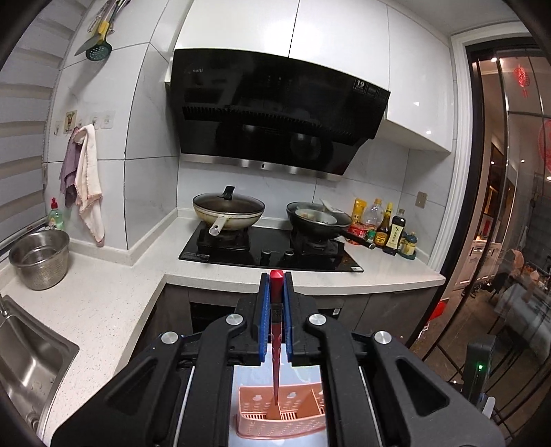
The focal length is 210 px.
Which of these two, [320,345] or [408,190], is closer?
[320,345]

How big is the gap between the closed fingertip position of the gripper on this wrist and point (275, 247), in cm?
82.8

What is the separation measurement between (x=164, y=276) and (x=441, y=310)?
5.698 feet

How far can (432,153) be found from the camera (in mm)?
994

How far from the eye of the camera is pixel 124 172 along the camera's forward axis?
514 millimetres

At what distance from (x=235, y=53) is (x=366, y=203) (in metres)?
1.132

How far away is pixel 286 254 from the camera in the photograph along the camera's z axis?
2.729 ft

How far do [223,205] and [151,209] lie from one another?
12.31 inches

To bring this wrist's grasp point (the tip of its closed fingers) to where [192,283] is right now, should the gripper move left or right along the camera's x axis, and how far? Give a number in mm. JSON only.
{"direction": "left", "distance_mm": 275}

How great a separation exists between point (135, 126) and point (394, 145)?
4.695 feet

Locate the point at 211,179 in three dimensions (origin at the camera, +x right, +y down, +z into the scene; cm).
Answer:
(-35.5, -24.4, 112.1)

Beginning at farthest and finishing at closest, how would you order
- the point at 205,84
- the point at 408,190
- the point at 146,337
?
the point at 408,190 → the point at 205,84 → the point at 146,337

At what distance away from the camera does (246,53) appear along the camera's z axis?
1.904 feet

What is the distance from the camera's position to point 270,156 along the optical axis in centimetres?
103.5

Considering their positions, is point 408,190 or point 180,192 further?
point 408,190

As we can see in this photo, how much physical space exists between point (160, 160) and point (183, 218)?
16.52 inches

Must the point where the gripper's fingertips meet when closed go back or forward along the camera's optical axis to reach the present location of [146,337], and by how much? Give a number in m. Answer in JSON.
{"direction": "forward", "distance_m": 0.316}

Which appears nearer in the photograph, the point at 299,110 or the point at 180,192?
the point at 299,110

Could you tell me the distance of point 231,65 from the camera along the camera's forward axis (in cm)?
60.6

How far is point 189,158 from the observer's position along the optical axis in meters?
1.016

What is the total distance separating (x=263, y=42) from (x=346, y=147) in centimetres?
64.1

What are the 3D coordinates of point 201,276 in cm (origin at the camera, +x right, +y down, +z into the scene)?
(-24.4, 17.6, 64.9)

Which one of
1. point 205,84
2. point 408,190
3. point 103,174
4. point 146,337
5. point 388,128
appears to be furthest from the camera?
point 408,190

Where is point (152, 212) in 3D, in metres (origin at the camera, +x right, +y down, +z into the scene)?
(-0.522, -0.045, 0.784)

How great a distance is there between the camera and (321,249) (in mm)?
977

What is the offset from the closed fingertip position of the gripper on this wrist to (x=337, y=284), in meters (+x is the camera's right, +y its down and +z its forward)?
(0.225, 0.190, 0.603)

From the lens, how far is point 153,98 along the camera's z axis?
1.876ft
